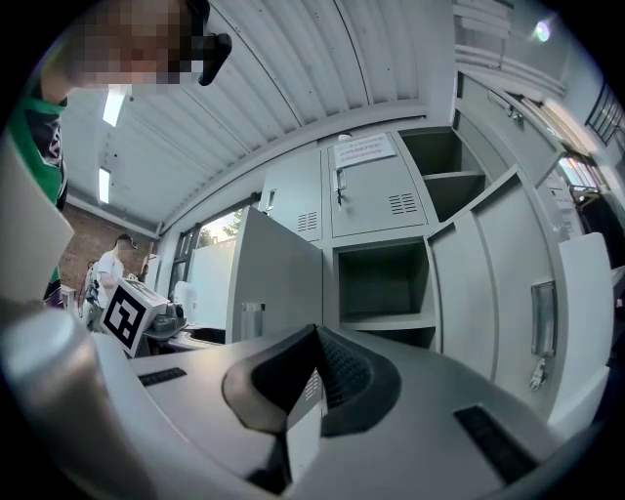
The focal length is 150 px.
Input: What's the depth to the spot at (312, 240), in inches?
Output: About 17.5 inches.
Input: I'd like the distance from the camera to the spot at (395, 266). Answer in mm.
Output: About 680 millimeters.
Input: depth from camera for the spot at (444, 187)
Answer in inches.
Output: About 16.2 inches.
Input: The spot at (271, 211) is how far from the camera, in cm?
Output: About 56.0 centimeters.
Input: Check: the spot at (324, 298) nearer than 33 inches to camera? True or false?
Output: True.
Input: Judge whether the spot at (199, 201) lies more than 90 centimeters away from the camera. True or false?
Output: True.
